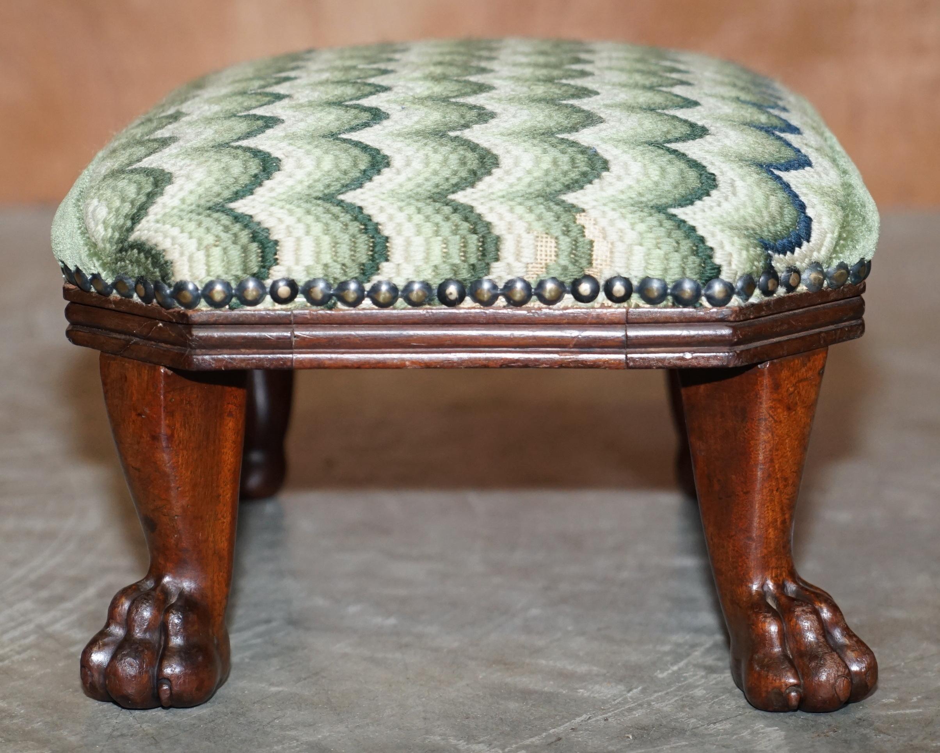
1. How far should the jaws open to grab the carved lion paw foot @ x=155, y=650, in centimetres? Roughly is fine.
roughly 6 cm
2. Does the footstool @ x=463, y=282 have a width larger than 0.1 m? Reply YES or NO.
YES
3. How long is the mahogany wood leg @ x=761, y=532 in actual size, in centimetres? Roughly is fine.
roughly 13 cm
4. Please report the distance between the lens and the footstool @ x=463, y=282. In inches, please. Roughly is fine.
roughly 24 in
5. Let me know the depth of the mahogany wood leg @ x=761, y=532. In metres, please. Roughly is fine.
roughly 0.67 m
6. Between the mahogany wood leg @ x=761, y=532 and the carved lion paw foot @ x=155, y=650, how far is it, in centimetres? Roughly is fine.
roughly 23 cm
